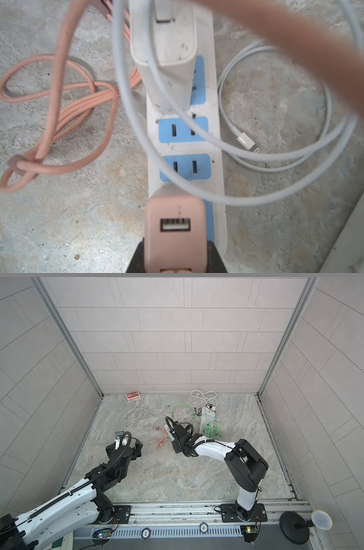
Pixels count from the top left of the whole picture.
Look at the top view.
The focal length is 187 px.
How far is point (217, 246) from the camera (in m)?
0.121
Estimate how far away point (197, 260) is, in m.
0.074
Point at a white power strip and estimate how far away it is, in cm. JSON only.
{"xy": [166, 134], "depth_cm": 12.7}
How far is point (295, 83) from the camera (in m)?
0.161
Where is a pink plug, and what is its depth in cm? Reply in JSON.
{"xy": [174, 226], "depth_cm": 7.6}
